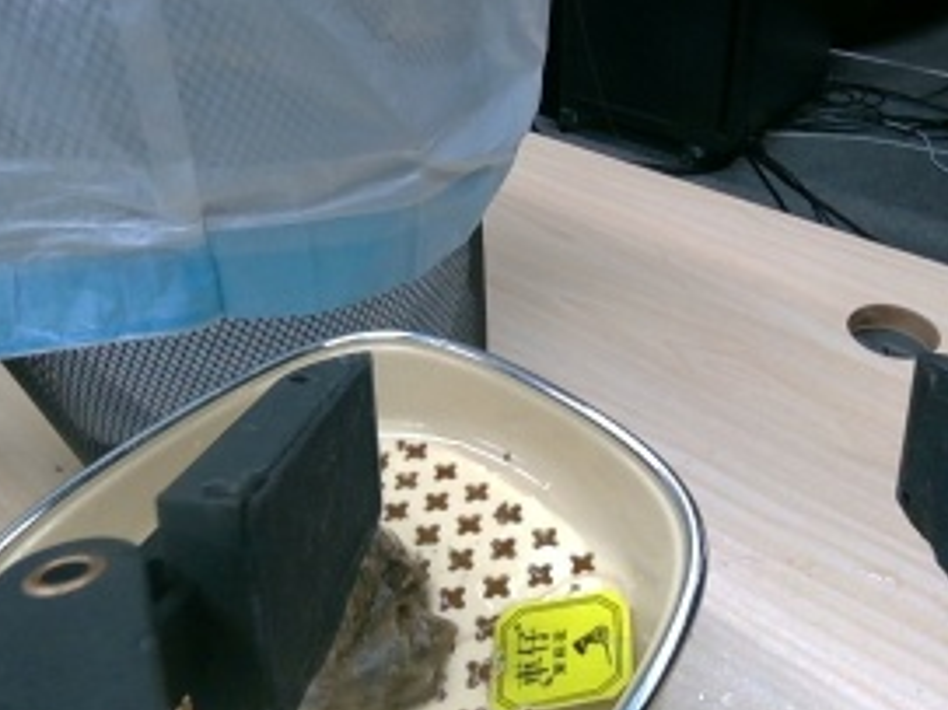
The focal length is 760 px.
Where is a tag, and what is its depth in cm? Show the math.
Location: (564, 648)
Opposite edges: (501, 662), (632, 639)
Span in pixels = √((632 − 501)² + (662 − 639)²) = 133 px
Actual span ≈ 3.0 cm
Distance from the camera = focal length × actual span ÷ span in pixels = 760 × 3.0 ÷ 133 = 17.1 cm
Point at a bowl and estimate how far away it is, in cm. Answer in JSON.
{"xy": [505, 456], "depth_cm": 22.1}
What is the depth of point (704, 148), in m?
1.888
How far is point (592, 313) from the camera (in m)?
0.451
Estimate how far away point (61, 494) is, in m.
0.182
